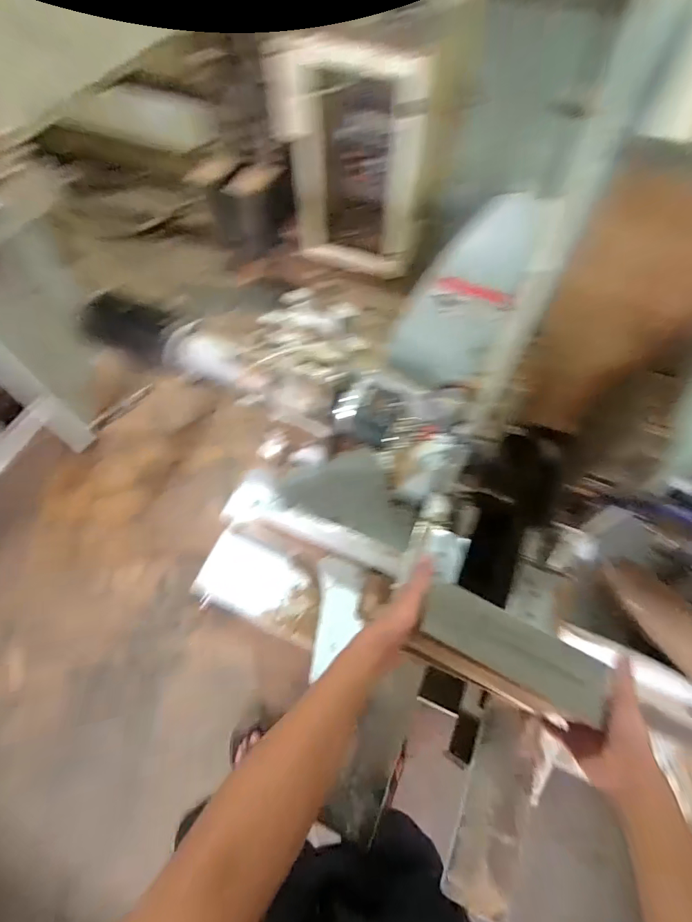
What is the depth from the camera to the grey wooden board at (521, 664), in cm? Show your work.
Edges: (422, 614), (607, 707)
Physical size across the line of sight ≈ 23.9 cm
Size in pixels = √((607 - 422)² + (707 - 614)²) = 207 px
Focal length ≈ 420 px
Depth = focal length · physical size / size in pixels = 420 · 23.9 / 207 = 48.5 cm
